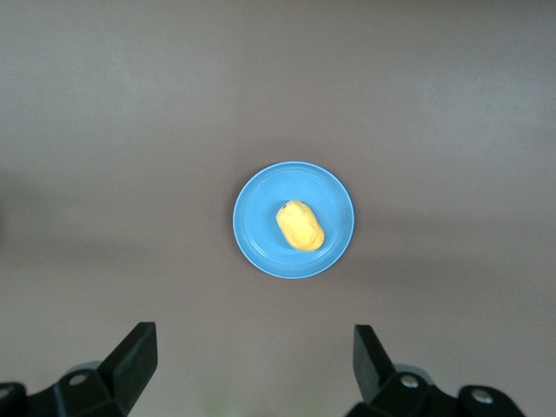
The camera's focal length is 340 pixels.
Camera-to-plate at (256, 218) range? Measure in millimeters. Reply in plain English.

Approximately 565 millimetres.

distance from camera to the potato at (300, 224)? Measure in millimeters. Reply in plain English.

Approximately 520 millimetres.

What's the depth to the spot at pixel (19, 229)? Measure in millimeters. Reply in plain English.

Approximately 564 millimetres.

What is the distance between the camera and the spot at pixel (49, 87)? Measure in millimeters. Reply in plain English.

It's roughly 515 millimetres from the lens.

What's the 3D distance the plate at (256, 218) to the potato at (300, 224)? Measure in millimeters. Reply in plain English.

Approximately 84 millimetres.

Find the depth of the spot at pixel (496, 337). Measure in millimeters. Reply in plain English.

Its depth is about 615 millimetres.

Report the depth value at the spot at pixel (180, 197). Measure in millimeters. Reply in plain English.

Somewhere near 557 millimetres.

How far away from the viewer does the spot at pixel (517, 253) sit? Measure in millimeters. Reply in plain English.

Its depth is about 582 millimetres.

